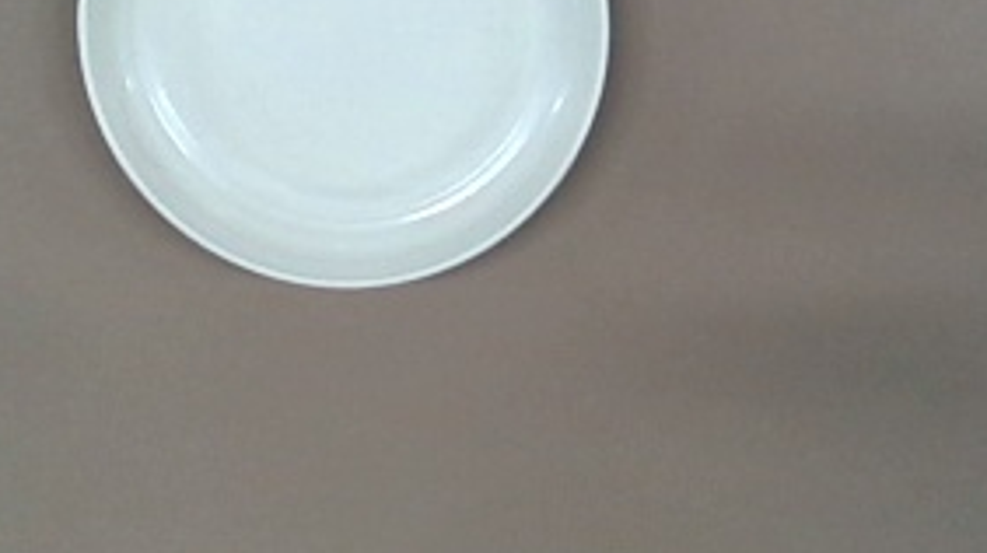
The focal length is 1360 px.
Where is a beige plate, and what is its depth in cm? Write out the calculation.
Pixel: (344, 26)
Opposite edges: (78, 26), (610, 26)
Size in the image = 610 - 78 = 532 px
Physical size ≈ 20.1 cm
Distance from the camera = focal length * physical size / size in the image = 1360 * 20.1 / 532 = 51.4 cm
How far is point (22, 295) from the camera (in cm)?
55.6
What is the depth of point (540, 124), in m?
0.528
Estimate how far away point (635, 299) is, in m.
0.555
